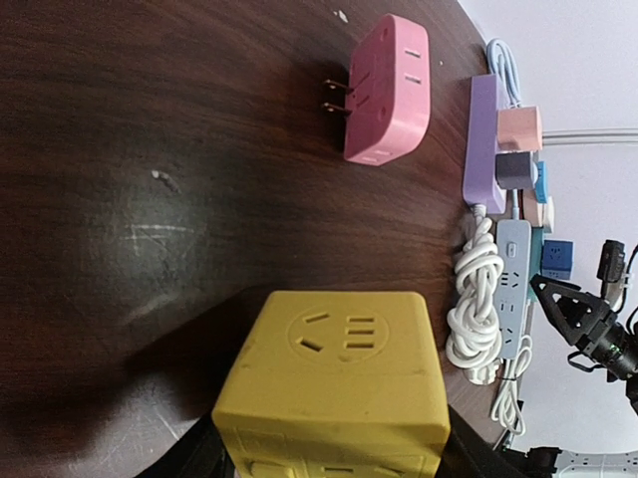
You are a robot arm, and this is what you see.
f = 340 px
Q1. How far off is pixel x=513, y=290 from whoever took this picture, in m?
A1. From the viewpoint of this photo, pixel x=513, y=290 is 0.369 metres away.

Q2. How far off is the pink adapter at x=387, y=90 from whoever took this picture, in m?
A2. From the viewpoint of this photo, the pink adapter at x=387, y=90 is 0.122 metres away.

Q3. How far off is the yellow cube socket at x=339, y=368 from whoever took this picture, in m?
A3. From the viewpoint of this photo, the yellow cube socket at x=339, y=368 is 0.082 metres away.

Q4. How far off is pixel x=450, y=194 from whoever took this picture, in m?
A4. From the viewpoint of this photo, pixel x=450, y=194 is 0.270 metres away.

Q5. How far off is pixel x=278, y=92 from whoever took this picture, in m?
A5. From the viewpoint of this photo, pixel x=278, y=92 is 0.136 metres away.

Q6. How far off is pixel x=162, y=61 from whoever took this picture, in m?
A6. From the viewpoint of this photo, pixel x=162, y=61 is 0.097 metres away.

